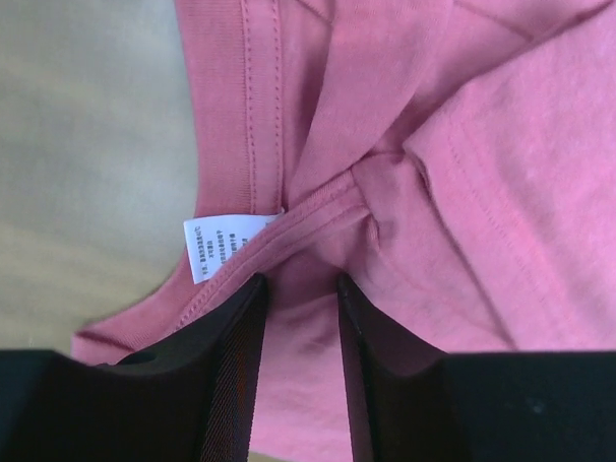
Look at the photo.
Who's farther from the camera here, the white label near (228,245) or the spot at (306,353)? The spot at (306,353).
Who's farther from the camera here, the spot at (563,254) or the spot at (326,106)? The spot at (563,254).
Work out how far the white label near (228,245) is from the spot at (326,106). Approximately 0.061 meters.
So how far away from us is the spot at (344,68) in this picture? Approximately 0.127 meters.
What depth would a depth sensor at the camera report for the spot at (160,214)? Approximately 0.142 meters.
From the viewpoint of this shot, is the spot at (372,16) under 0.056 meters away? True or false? False.
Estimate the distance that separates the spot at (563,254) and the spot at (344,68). Approximately 0.112 meters.
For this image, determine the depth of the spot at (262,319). Approximately 0.136 meters.
